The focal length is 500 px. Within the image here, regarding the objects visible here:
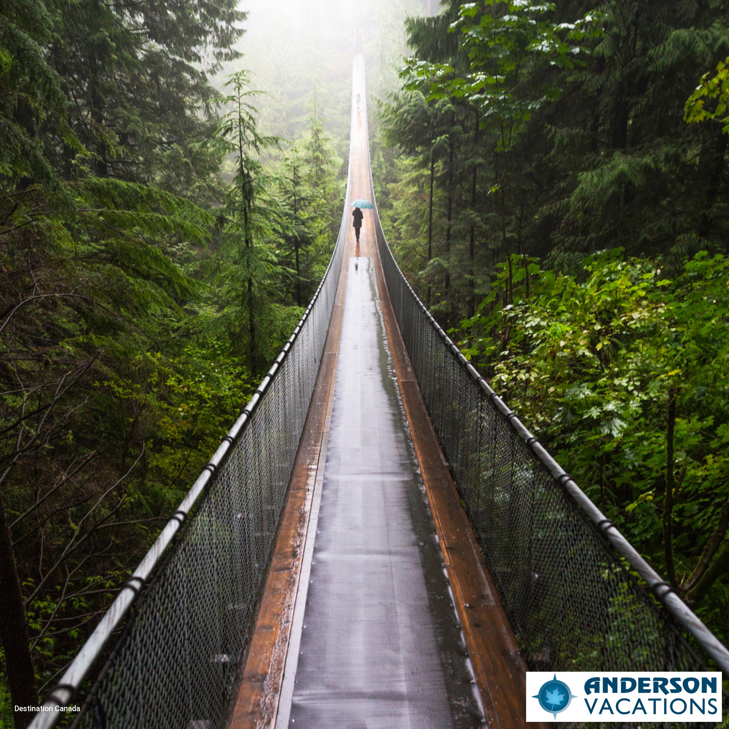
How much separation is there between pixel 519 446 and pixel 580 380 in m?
2.05

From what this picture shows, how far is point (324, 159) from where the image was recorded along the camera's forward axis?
30531mm

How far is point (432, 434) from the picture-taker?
7.02 meters

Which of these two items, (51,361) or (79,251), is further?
(79,251)

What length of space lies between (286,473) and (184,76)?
13698 mm

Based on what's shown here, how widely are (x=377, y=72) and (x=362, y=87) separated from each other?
6483mm

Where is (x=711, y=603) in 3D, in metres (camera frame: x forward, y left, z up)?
(3.91, -2.73, -1.88)

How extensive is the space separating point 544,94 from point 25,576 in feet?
37.9

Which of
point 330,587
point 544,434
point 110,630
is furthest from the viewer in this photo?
point 544,434

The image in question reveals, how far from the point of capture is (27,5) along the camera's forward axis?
458cm

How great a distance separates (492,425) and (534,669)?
1.73 metres

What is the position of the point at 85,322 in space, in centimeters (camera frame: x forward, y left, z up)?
(625, 352, 53)

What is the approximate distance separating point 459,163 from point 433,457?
12446mm

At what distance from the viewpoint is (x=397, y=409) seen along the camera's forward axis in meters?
7.93

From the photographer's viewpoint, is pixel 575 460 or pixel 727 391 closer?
pixel 727 391

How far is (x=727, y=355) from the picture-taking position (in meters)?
3.82

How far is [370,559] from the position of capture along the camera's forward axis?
4387 millimetres

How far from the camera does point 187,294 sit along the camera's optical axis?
24.9 ft

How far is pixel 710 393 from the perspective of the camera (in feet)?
13.2

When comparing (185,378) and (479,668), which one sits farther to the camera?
(185,378)

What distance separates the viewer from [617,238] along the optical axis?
9.34m

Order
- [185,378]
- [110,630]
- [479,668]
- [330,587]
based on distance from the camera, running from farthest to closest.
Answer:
[185,378] → [330,587] → [479,668] → [110,630]

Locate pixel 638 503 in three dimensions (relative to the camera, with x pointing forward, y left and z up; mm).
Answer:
(4020, -2224, -1131)
